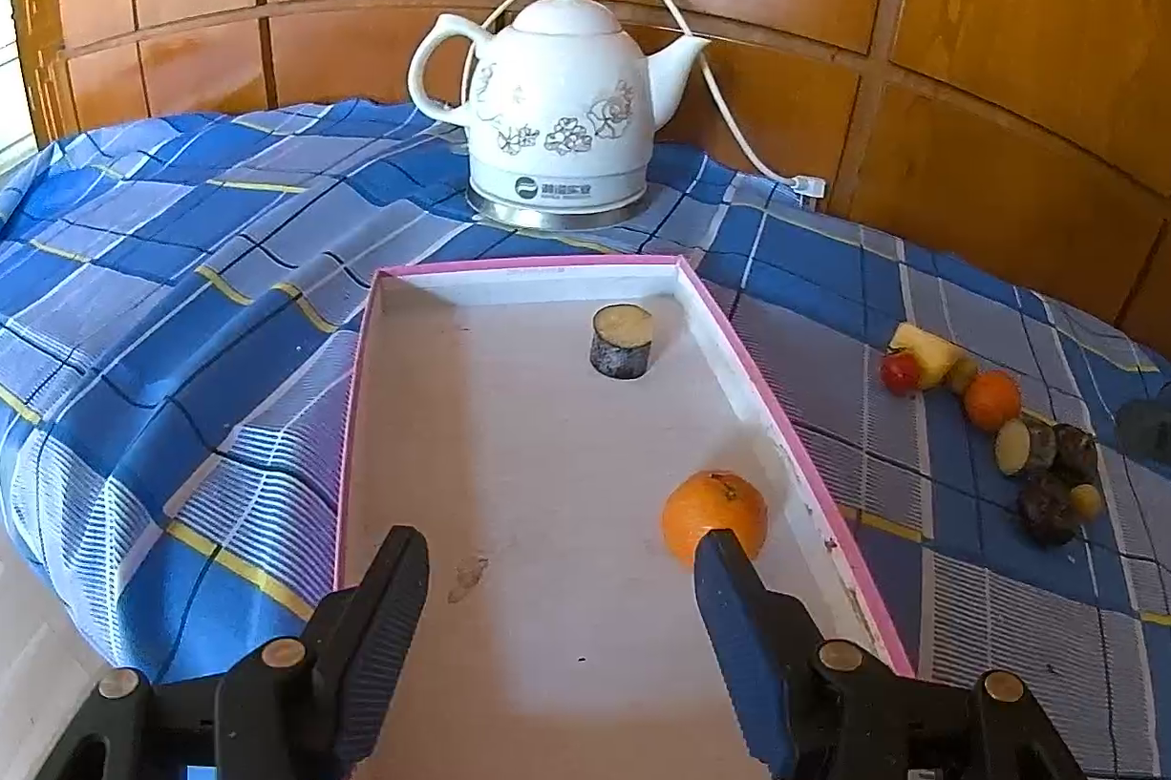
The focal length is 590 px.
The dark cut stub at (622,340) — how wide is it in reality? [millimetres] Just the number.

30

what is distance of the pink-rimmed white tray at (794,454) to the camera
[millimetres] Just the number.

239

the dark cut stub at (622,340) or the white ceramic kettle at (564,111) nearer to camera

dark cut stub

